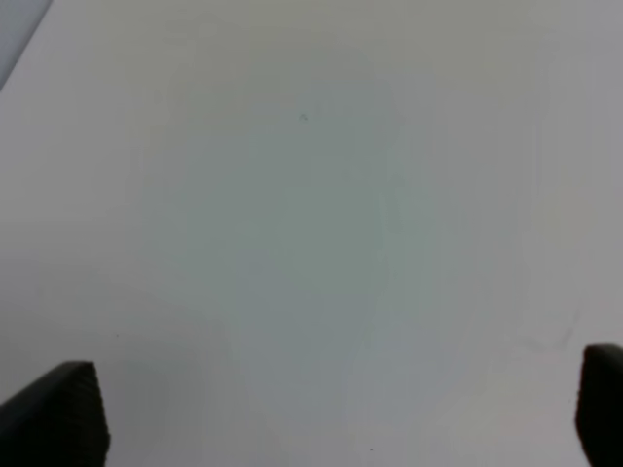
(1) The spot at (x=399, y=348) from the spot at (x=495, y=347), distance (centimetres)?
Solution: Straight line: 5.7 centimetres.
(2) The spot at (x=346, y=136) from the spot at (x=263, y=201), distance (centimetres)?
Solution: Straight line: 8.6 centimetres.
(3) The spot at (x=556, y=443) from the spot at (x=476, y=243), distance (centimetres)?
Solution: Straight line: 13.0 centimetres.
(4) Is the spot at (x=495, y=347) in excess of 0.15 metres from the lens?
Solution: yes
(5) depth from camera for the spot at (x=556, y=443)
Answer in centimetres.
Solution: About 32.2 centimetres.
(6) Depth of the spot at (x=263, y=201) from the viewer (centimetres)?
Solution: Around 40.5 centimetres.
